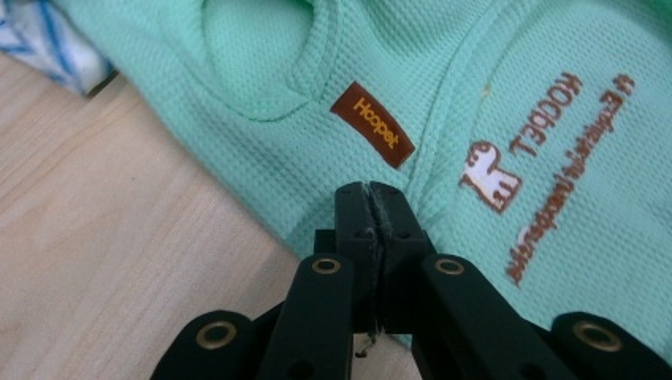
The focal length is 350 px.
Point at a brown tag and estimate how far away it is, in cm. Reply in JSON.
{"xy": [357, 106], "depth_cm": 12.2}
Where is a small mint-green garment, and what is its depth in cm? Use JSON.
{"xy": [522, 84], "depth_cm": 13.5}
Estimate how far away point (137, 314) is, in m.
0.104
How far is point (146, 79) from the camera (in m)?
0.114
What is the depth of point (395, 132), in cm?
12.0
